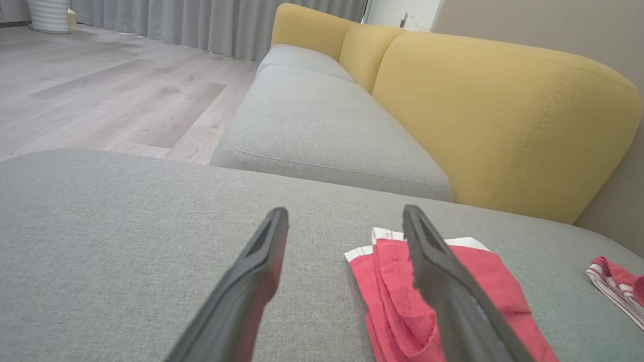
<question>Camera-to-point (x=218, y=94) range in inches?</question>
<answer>It's 79.2 inches away.</answer>
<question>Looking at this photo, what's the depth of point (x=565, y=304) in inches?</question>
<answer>Depth: 11.8 inches.</answer>
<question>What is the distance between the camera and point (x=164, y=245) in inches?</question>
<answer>About 10.6 inches from the camera.</answer>
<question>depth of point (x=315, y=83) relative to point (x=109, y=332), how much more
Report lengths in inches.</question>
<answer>37.9 inches more distance.</answer>
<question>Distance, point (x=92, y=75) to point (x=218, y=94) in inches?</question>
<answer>Close to 28.1 inches.</answer>
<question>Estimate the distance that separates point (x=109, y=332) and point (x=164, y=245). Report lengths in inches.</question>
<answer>Roughly 3.4 inches in a straight line.</answer>
